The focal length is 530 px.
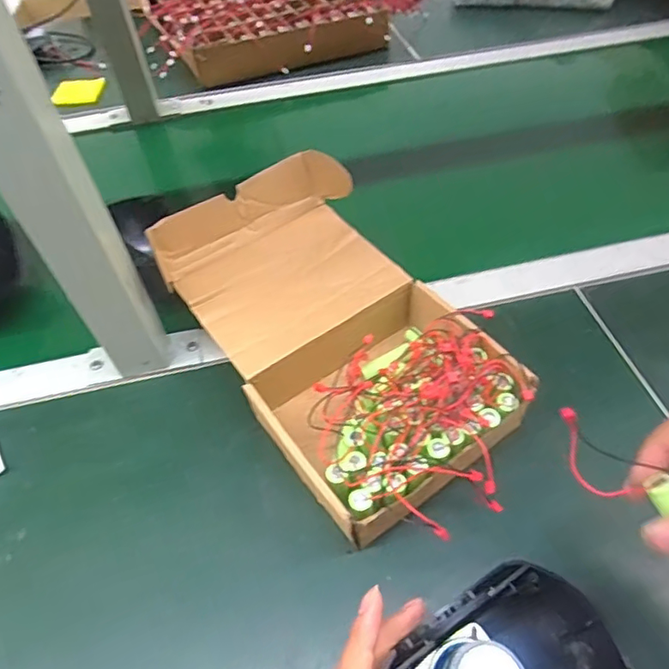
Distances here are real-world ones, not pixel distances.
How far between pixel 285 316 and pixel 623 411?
0.285 metres

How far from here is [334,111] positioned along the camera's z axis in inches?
47.71

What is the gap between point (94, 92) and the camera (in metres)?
0.780

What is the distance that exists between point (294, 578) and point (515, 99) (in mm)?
1063

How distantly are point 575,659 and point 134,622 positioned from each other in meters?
0.266

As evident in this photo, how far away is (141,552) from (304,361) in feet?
0.581

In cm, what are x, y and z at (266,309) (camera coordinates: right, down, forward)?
(-5.6, -2.1, 43.8)

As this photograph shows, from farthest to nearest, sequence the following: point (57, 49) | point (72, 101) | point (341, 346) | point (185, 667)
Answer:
point (57, 49) > point (72, 101) > point (341, 346) > point (185, 667)

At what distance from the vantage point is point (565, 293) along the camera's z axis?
497mm

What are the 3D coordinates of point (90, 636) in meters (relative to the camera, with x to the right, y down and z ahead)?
(-0.155, 0.192, 0.338)

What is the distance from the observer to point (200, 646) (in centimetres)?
33.0

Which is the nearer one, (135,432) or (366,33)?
(135,432)

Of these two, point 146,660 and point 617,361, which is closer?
point 146,660

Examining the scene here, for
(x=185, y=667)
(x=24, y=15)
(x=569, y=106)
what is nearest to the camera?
(x=185, y=667)

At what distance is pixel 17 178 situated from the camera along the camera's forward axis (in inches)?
12.03

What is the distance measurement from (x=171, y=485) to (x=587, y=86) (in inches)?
42.16

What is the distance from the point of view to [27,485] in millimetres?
404

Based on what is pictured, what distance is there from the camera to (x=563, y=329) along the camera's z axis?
18.86 inches

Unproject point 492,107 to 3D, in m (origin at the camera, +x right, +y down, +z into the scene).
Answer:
(0.335, -0.480, 1.124)

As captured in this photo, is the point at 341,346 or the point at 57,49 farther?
the point at 57,49

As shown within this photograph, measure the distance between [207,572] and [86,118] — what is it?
0.648m

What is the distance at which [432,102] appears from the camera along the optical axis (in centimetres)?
114.9

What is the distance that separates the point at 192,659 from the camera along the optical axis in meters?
0.326
